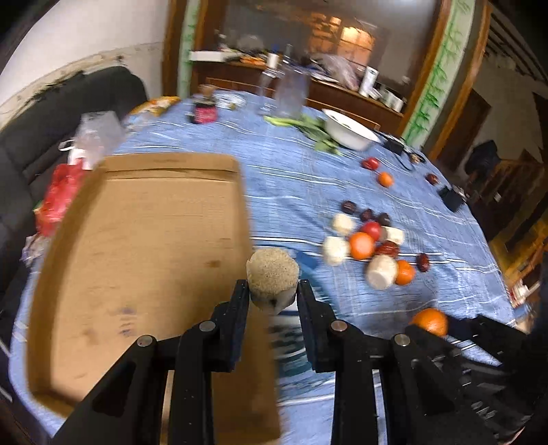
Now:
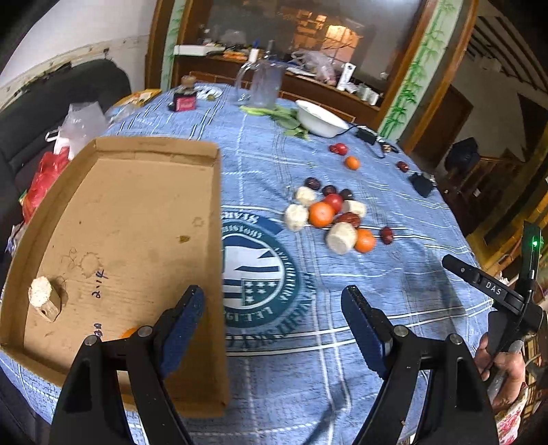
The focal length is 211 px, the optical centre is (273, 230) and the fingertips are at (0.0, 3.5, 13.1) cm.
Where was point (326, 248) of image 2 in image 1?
[366, 284]
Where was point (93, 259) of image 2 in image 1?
[116, 294]
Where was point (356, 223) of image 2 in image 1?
[395, 255]
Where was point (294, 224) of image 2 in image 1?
[333, 259]
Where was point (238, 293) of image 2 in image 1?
[276, 341]
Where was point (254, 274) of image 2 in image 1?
[292, 319]
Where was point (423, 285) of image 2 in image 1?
[455, 314]
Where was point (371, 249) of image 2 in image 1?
[410, 280]
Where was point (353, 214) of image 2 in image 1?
[392, 243]
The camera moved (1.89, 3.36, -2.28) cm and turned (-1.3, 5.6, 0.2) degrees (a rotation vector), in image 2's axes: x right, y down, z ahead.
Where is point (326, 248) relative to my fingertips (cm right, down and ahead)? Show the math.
In image 1: (366, 284)
Lens distortion: too large to triangulate
Depth by eye ≈ 25.2 cm
Right of the camera ≈ 6.5 cm
Down from the camera ≈ 2.2 cm
From the fingertips = (right, down, depth) − fingertips = (6.5, 2.2, 25.2) − (0.0, 3.5, 13.1) = (6.5, -1.3, 12.1) cm
Between the fingers? no
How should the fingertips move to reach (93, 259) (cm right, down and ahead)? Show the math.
In image 1: (116, 294)
Lens distortion: too large to triangulate
Depth by eye ≈ 15.1 cm
Right of the camera ≈ -17.8 cm
Down from the camera ≈ 2.9 cm
From the fingertips = (right, down, depth) − fingertips = (-17.8, 2.9, 15.1) − (0.0, 3.5, 13.1) = (-17.8, -0.6, 2.0) cm
Between the fingers? no
